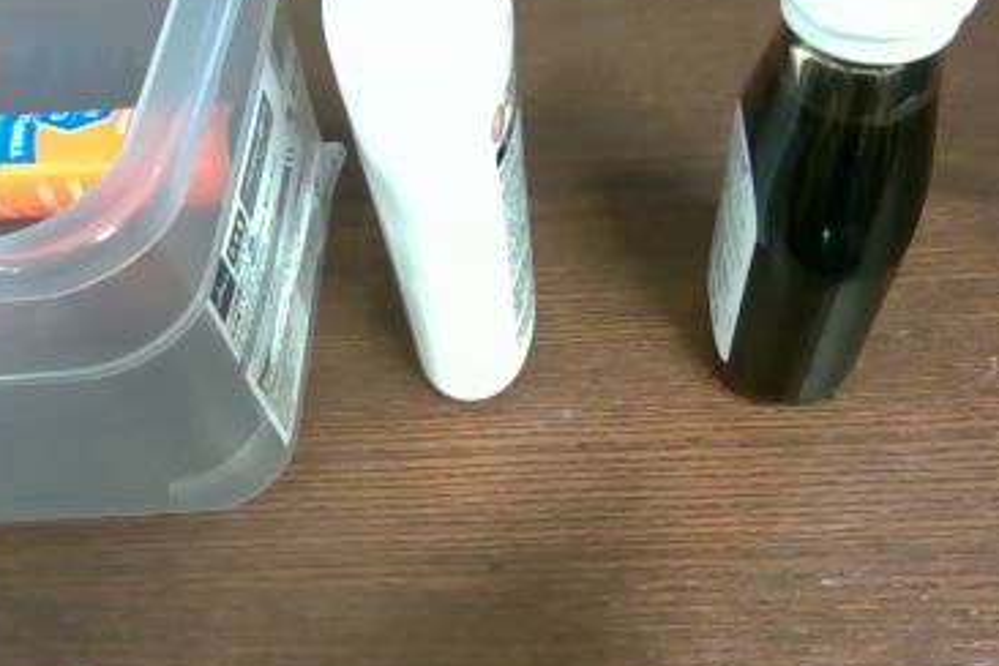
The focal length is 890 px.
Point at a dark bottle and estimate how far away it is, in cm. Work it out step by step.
Position in the image: (839, 107)
Opposite edges: (738, 117), (930, 171)
Size in the image = √((930 − 738)² + (171 − 117)²) = 199 px
Real size ≈ 3.5 cm
Distance from the camera = focal length × real size ÷ size in the image = 890 × 3.5 ÷ 199 = 15.7 cm
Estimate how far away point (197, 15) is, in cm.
14.3
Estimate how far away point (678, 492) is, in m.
0.20
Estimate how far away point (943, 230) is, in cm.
23.5
